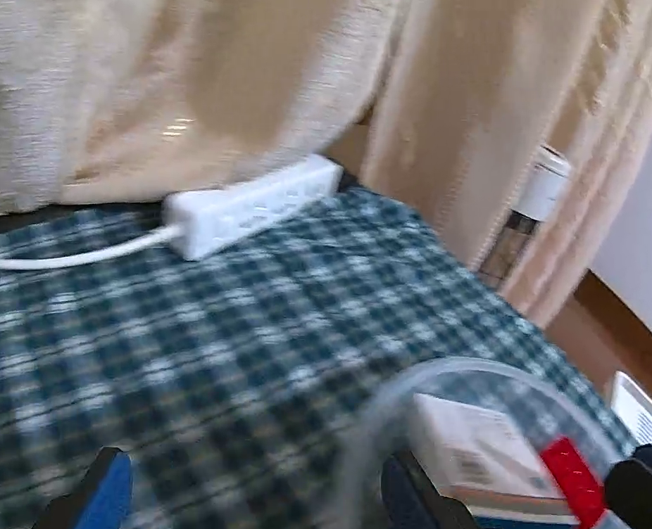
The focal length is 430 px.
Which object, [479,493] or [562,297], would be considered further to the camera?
[562,297]

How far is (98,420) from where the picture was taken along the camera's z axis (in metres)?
0.19

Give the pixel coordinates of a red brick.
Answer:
(574, 482)

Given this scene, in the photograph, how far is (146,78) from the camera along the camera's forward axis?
319 millimetres

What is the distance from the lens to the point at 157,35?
29.3 centimetres

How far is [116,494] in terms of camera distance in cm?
9.1

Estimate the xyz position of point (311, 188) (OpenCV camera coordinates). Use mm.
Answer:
(-12, -71, 405)

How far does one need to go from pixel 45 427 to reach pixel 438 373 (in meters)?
0.22

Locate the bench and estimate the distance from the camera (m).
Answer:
(183, 370), 0.232 m

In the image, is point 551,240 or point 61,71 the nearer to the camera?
point 61,71

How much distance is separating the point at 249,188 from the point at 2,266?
19.4 cm

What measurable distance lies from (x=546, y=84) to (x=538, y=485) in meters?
0.43

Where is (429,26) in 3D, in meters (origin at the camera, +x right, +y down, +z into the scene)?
(0.133, -0.287, 0.454)

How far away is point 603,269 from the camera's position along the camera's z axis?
2158 millimetres

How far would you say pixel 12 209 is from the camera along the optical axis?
0.27 metres

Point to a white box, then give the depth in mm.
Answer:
[472,447], 188 mm

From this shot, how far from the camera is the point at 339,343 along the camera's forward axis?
0.28 meters

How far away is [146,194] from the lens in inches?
12.28

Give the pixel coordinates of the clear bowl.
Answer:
[486,366]

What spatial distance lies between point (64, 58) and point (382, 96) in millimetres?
337

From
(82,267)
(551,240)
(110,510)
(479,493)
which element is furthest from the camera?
(551,240)
